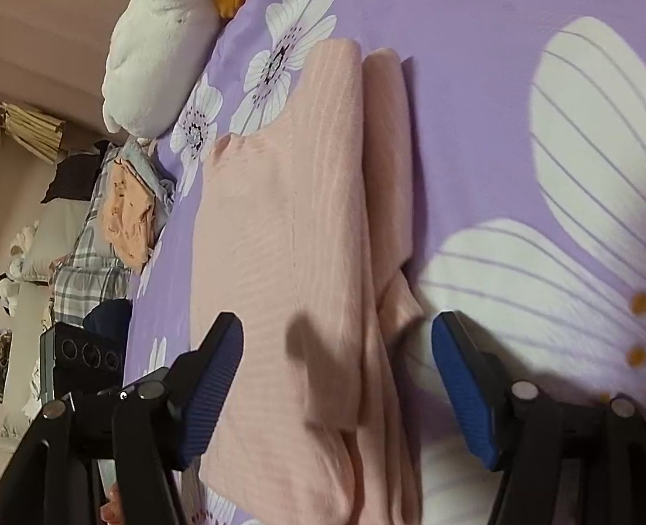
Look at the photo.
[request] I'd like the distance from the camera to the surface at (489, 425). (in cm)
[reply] Roughly 6.7 cm
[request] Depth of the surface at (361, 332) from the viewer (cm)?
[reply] Roughly 11.9 cm
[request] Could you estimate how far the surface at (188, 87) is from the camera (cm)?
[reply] Roughly 57.3 cm
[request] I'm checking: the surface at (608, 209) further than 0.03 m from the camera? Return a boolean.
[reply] True
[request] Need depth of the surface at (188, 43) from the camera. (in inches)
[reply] Roughly 18.7 in
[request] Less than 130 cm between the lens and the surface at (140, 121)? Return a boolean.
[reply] True
